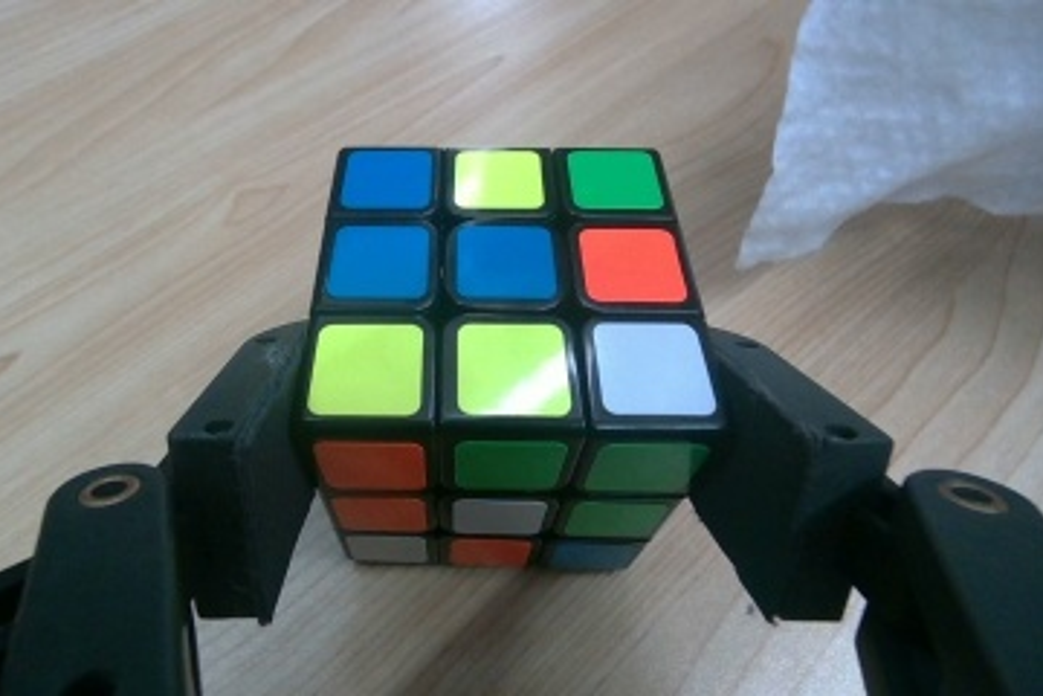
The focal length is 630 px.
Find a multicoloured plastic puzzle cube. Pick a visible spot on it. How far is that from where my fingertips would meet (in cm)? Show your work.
Where the fingertips would meet: at (493, 390), depth ≈ 11.4 cm
Multicoloured plastic puzzle cube: at (511, 421), depth ≈ 7.2 cm
Forward = object depth − fingertip depth = 7.2 − 11.4 = -4.2 cm
Right of the fingertips ≈ -0.1 cm
Down from the fingertips ≈ 0.1 cm
Distance = √(forward² + right² + down²) = √((-4.2)² + (-0.1)² + 0.1²) = 4.2 cm
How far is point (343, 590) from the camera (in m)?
0.13
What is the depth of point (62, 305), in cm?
16.7
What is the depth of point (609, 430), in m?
0.07
